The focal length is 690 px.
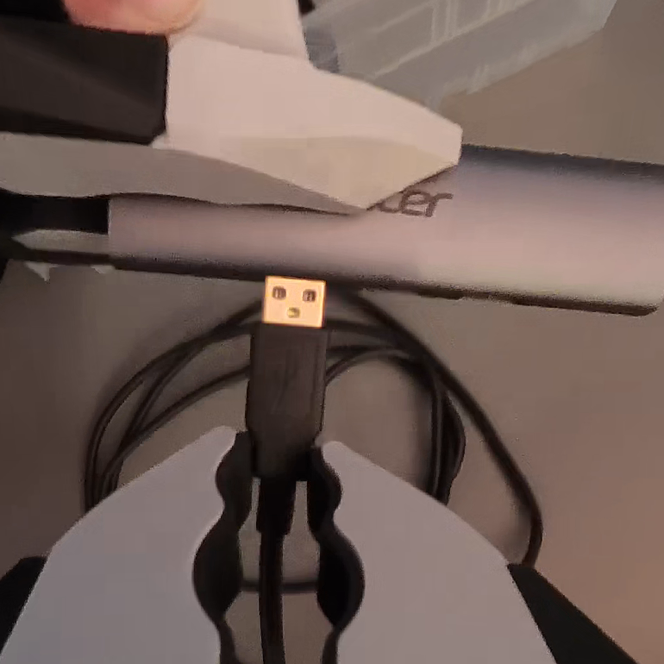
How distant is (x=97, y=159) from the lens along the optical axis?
11.7cm

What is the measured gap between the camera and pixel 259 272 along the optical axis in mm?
140

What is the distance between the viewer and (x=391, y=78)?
1.059 ft

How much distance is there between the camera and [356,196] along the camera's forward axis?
0.432ft

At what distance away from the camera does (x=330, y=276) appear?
0.142 m
